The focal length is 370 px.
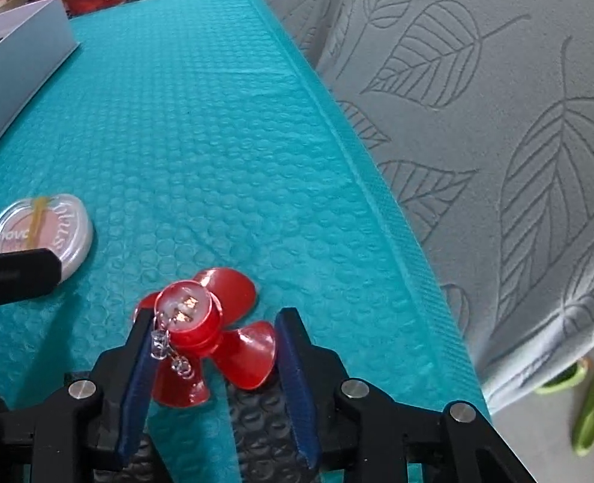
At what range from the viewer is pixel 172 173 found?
0.561 ft

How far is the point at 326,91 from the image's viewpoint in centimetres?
19.8

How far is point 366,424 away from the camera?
71 millimetres

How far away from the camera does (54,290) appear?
131 mm

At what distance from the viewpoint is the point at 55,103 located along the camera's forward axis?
21.4 cm

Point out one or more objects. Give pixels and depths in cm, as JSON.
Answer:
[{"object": "compact", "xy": [59, 226], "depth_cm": 13.7}, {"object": "red propeller toy", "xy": [191, 313], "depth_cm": 10.4}]

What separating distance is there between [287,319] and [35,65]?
0.930ft

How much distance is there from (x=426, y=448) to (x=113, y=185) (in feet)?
0.566

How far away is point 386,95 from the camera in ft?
1.051

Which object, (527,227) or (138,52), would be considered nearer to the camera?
(527,227)

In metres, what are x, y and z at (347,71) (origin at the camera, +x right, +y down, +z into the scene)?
(0.060, -0.176, 0.360)

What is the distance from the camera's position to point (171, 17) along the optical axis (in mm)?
277

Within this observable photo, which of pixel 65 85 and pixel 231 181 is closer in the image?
pixel 231 181

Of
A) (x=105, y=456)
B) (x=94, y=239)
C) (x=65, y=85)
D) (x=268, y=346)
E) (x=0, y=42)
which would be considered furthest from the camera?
(x=65, y=85)

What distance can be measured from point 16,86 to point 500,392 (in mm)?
441

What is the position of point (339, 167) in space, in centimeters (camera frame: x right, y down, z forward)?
(2.0, -3.3, 16.7)

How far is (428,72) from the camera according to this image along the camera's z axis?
27.8 cm

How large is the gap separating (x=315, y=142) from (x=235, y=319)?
96 mm
